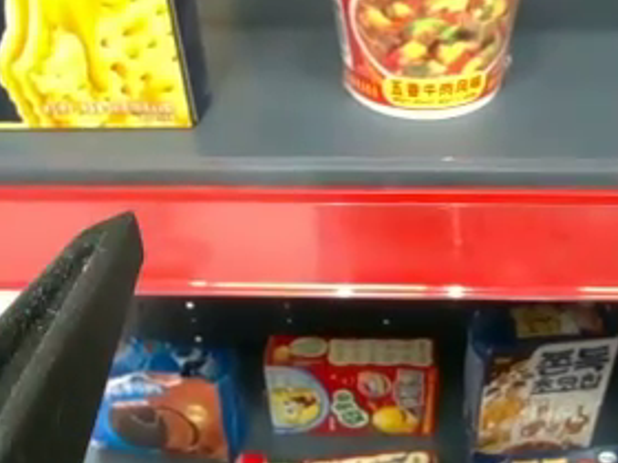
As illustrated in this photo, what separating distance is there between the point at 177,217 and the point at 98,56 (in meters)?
0.067

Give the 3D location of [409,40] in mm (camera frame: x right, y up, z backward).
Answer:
(37, 70, -274)

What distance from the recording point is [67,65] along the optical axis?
0.286 metres

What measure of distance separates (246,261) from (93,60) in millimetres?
94

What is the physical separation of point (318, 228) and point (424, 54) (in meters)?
0.077

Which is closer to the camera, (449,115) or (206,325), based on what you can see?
(449,115)

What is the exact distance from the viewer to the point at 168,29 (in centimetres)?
27.4

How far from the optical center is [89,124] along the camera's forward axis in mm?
301

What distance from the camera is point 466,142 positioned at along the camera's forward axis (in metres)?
0.279

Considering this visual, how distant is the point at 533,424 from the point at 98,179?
1.389 feet

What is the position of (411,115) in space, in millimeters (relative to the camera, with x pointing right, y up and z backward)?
(41, 46, -295)

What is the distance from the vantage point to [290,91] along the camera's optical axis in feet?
1.047

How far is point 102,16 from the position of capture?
0.273 metres

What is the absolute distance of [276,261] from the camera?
0.907 feet

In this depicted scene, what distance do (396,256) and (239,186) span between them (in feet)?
0.210

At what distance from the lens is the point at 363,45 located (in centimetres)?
28.7

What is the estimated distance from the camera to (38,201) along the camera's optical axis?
0.278 metres

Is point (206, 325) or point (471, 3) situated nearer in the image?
point (471, 3)

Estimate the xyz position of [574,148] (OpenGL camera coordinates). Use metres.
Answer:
(0.101, 0.031, -0.273)

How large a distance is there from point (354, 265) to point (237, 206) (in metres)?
0.049

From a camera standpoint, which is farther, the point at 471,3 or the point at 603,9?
the point at 603,9

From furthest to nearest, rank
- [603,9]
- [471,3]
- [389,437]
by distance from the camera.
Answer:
[389,437] → [603,9] → [471,3]

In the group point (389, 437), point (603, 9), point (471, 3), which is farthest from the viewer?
point (389, 437)
